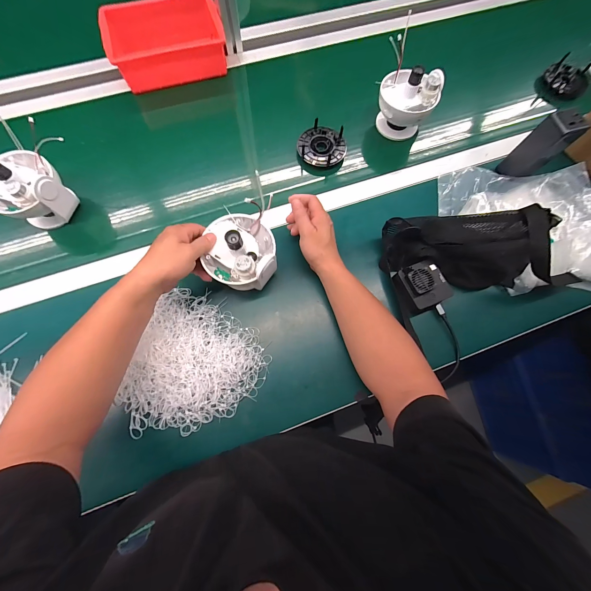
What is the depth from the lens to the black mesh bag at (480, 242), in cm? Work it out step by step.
Edges: (379, 259), (550, 243)
Actual size across the view ≈ 30.1 cm
Size in the image = sqrt((550 - 379)^2 + (259 - 243)^2) = 172 px
Focal length ≈ 260 px
Depth = focal length * actual size / size in the image = 260 * 30.1 / 172 = 45.5 cm
